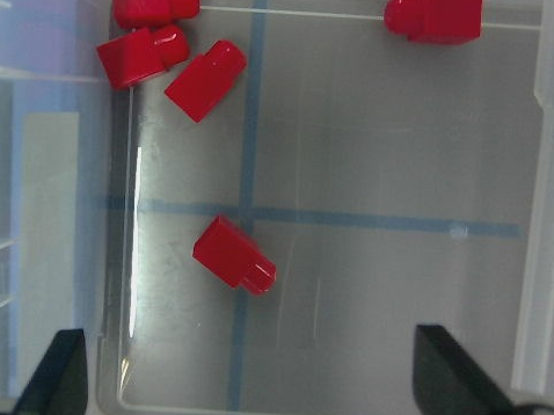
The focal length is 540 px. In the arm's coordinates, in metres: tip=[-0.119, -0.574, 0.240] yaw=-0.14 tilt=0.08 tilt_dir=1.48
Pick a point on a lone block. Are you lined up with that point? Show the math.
Lone block: at (234, 254)
Spot straight below the gripper: (226, 211)
Gap right in the image ~ 0.004 m
Gap up in the image ~ -0.025 m
Image right, in the arm's axes = (cos(yaw), sin(yaw)) = (cos(-0.14), sin(-0.14)) = (0.990, -0.140)
Image up, in the arm's axes = (-sin(yaw), cos(yaw)) = (0.140, 0.990)
Move = gap right * image right + gap up * image up = 0.004 * (0.990, -0.140) + (-0.025) * (0.140, 0.990) = (0.000, -0.025) m
New position = tip + move = (-0.119, -0.574) + (0.000, -0.025) = (-0.119, -0.599) m
Distance to move = sqrt(0.000**2 + (-0.025)**2) = 0.025 m
Lined up (within 0.02 m)? 0.025 >= 0.02, so no
